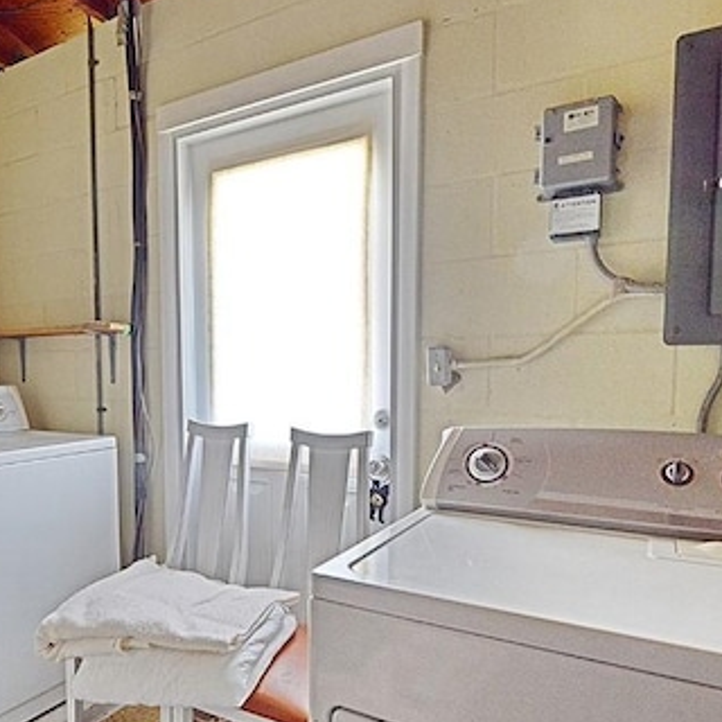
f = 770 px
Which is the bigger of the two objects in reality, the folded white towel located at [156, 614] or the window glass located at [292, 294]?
the window glass
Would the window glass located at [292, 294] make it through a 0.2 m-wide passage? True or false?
false
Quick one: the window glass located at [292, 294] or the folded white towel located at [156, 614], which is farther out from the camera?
the window glass
